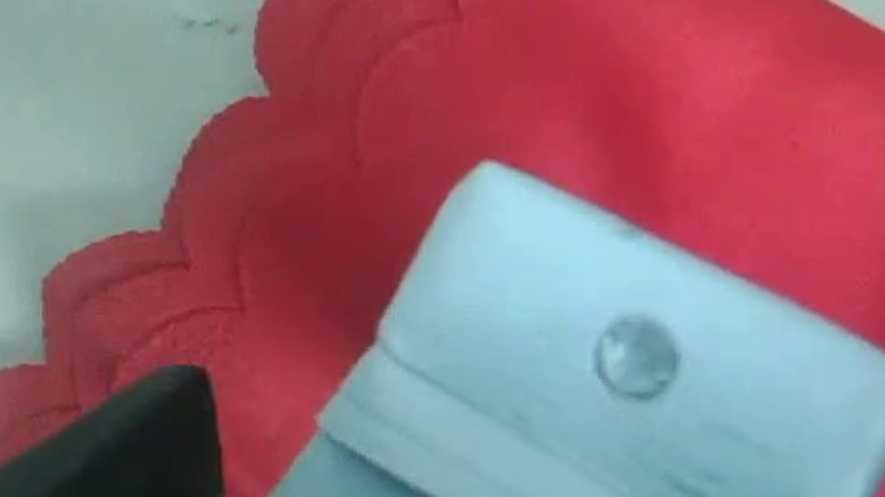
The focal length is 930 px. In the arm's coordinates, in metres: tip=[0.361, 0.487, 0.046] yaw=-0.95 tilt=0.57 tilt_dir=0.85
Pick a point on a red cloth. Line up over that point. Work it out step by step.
Red cloth: at (515, 12)
Going straight down, the gripper lands at: (559, 423)
Gap right in the picture ≈ -0.016 m
Gap up in the picture ≈ 0.077 m
Picture right, in the arm's axes = (cos(yaw), sin(yaw)) = (cos(-0.95), sin(-0.95)) = (0.582, -0.813)
Picture up, in the arm's axes = (-sin(yaw), cos(yaw)) = (0.813, 0.582)
Move = gap right × picture right + gap up × picture up = -0.016 × (0.582, -0.813) + 0.077 × (0.813, 0.582) = (0.053, 0.058) m
Target = tip + move = (0.361, 0.487) + (0.053, 0.058) = (0.414, 0.545) m
Length of the move = √(0.053² + 0.058²) = 0.079 m
Already lined up (within 0.02 m)? 0.079 ≥ 0.02, so no
